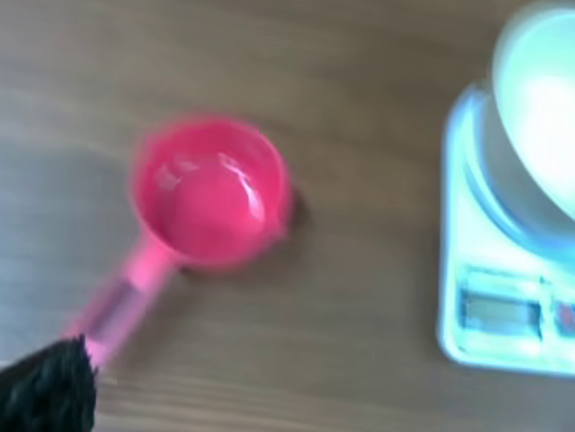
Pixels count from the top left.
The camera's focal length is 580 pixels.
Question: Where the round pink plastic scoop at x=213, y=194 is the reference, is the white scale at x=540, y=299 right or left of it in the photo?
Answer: Right

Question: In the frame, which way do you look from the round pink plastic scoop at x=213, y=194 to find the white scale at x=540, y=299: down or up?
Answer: Down

